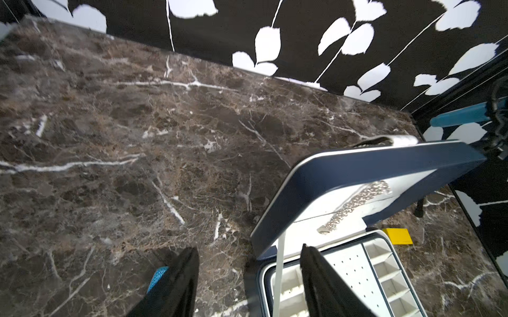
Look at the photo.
### What distance is the yellow block from the robot's fingertips?
About 17.3 inches.

### What distance lies between the marble seen at [152, 143] and the tips of the gripper?
About 11.7 inches.

